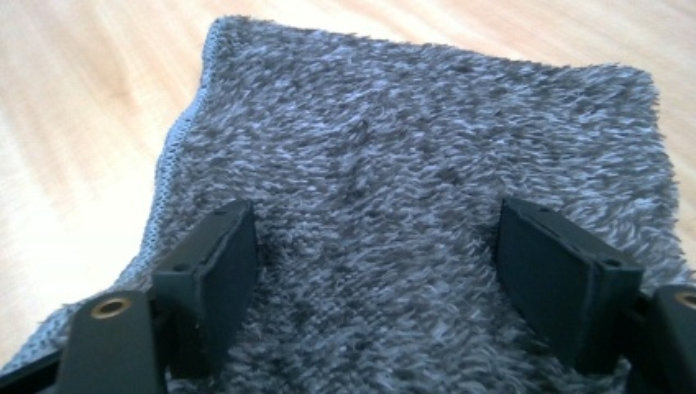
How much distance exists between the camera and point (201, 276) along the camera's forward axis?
63 mm

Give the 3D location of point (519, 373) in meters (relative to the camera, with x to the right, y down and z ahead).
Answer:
(0.039, 0.040, 0.080)

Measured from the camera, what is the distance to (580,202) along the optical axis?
0.10m

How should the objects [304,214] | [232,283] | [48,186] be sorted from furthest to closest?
1. [48,186]
2. [304,214]
3. [232,283]

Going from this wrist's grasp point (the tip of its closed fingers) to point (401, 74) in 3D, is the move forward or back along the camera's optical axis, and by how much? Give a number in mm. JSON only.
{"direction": "forward", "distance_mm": 18}

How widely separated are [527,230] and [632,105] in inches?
2.98

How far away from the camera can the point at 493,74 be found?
0.426ft

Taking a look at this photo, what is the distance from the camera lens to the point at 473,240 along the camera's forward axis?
9.4 cm

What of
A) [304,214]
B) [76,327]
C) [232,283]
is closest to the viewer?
[76,327]

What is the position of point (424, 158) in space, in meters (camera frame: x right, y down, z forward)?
(0.023, -0.011, 0.106)

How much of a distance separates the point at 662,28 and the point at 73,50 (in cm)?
26.0

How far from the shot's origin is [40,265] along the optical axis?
0.11m

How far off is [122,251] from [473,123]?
110 millimetres

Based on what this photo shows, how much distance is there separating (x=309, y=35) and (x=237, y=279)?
0.11 m

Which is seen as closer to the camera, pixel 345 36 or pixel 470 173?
pixel 470 173

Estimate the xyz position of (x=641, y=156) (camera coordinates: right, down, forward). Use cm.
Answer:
(8.6, -1.2, 10.3)

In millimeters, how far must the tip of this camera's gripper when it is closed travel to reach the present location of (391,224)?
17

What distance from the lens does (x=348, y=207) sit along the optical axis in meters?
0.10

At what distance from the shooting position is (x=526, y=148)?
109mm

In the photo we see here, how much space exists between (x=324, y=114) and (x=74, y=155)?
9.3 cm

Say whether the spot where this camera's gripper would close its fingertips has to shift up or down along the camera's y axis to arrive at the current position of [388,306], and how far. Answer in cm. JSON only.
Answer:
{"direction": "down", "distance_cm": 2.0}

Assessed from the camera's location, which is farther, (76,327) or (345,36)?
(345,36)

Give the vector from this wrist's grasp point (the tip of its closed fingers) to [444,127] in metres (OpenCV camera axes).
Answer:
(0.022, -0.029, 0.001)

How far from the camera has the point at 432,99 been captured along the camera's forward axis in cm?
12.2

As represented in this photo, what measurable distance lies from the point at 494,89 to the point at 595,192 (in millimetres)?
49

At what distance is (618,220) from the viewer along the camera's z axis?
0.09 metres

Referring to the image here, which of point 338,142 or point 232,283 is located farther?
point 338,142
